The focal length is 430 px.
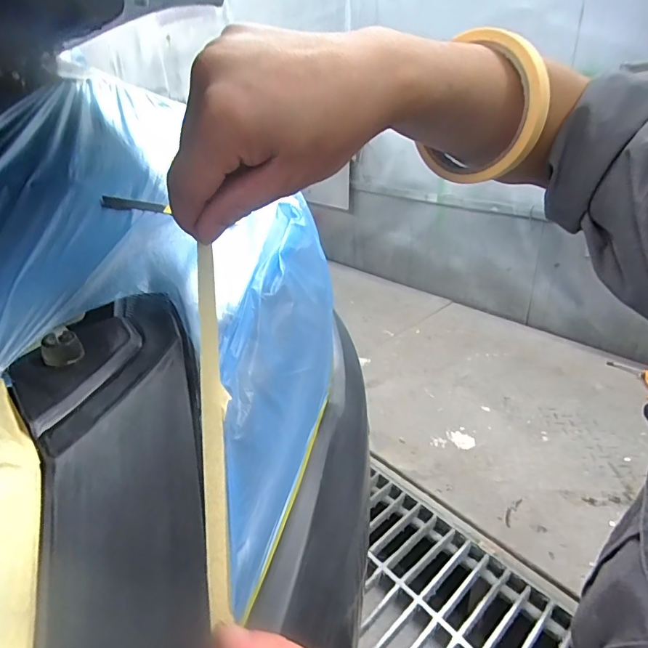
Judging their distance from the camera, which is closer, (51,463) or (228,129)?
(51,463)

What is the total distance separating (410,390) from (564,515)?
19.27 inches

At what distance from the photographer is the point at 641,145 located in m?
0.275

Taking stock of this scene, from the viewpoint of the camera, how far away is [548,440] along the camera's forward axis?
3.596ft

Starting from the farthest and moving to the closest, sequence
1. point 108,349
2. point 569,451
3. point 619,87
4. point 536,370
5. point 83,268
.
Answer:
point 536,370
point 569,451
point 619,87
point 83,268
point 108,349

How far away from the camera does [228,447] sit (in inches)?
9.36

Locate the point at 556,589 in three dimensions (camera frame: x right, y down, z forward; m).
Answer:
(0.416, 0.474, 0.776)

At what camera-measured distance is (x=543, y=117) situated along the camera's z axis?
0.270 m

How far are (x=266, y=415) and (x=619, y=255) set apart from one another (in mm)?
272

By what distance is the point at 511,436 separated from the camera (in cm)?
110.5

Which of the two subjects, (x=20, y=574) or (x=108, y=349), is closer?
(x=20, y=574)

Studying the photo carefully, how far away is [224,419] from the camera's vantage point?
24.0 cm

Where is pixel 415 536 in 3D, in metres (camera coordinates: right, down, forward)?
(0.189, 0.438, 0.896)

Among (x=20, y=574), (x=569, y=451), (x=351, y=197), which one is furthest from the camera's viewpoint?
(x=351, y=197)

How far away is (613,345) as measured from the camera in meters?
1.388

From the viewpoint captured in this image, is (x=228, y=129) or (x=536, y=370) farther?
(x=536, y=370)

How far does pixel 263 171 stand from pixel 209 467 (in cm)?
15.3

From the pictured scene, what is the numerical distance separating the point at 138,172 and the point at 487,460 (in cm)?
97.8

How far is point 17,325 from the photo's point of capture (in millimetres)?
221

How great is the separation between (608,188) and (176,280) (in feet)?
0.967

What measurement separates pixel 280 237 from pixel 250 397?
0.496 feet

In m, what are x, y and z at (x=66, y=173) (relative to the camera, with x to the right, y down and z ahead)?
(-0.218, -0.128, 0.368)

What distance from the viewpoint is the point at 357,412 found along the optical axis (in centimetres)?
41.2
